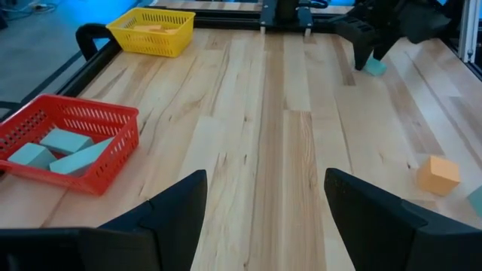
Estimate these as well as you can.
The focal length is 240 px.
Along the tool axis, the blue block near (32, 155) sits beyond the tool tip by 0.17 metres.
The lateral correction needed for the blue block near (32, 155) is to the left.
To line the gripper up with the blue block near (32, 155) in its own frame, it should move 0.26 metres left and 0.06 metres down.
